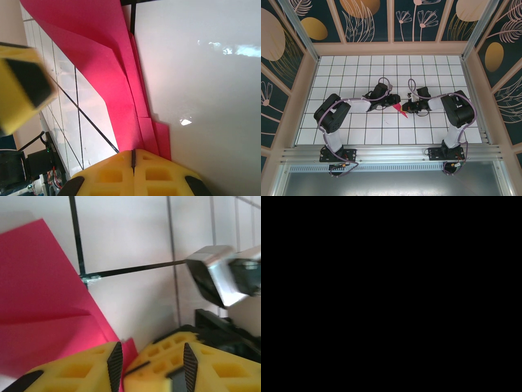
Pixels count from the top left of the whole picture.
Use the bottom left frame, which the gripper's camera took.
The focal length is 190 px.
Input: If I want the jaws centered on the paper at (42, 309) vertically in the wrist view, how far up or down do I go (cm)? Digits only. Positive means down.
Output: -1.3
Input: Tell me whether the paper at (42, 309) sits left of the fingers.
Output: yes
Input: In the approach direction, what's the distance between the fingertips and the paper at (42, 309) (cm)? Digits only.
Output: 1.6
